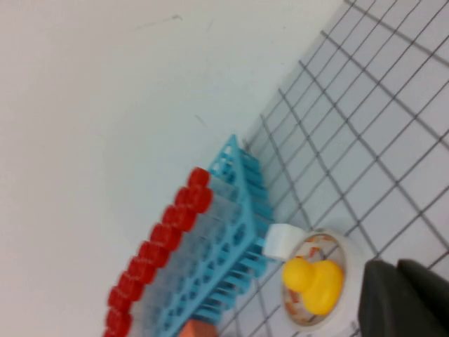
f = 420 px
> Suppose the yellow duck is dragged straight away from the cap at (200, 177). Which way does it move in the camera's view, left or right?
[A] left
[B] right
[B]
> The arm nudges the cap at (200, 177) directly toward the yellow duck. In which image direction does the cap at (200, 177) move, right or left?
[A] right
[B] left
[A]
